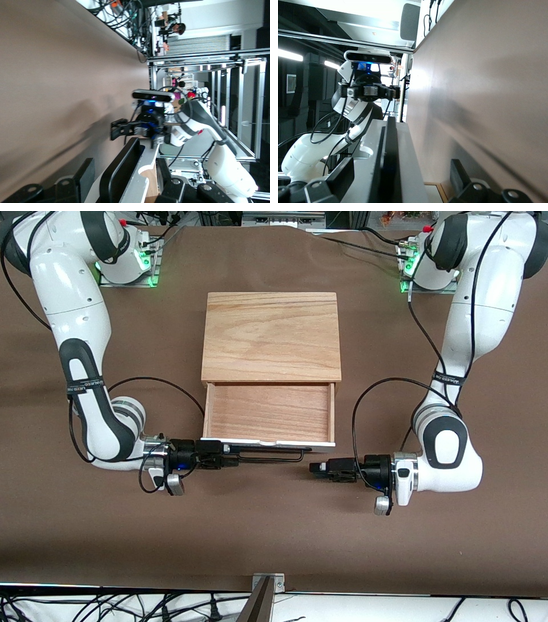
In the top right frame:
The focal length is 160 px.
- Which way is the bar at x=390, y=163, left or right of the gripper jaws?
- left
